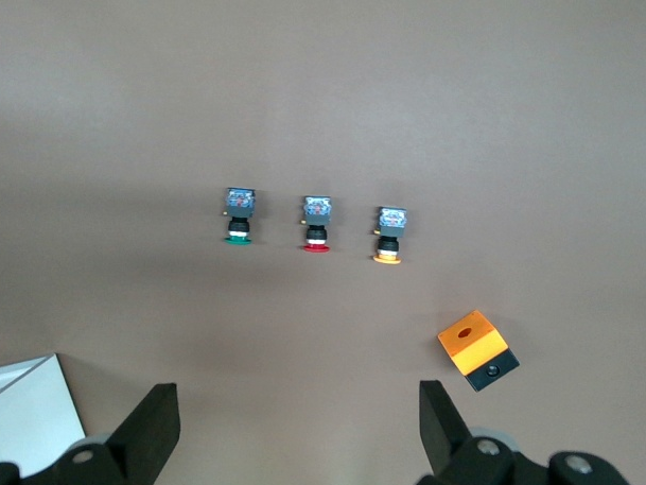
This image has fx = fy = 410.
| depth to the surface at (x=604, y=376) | 0.63 m |
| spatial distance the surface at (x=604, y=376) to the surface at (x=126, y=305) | 0.74 m |
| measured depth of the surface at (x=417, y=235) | 0.59 m |
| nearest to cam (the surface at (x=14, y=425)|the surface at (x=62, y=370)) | the surface at (x=14, y=425) |
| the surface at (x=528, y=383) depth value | 0.64 m |
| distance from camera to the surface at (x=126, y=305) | 0.62 m |
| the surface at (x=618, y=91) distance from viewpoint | 0.55 m |
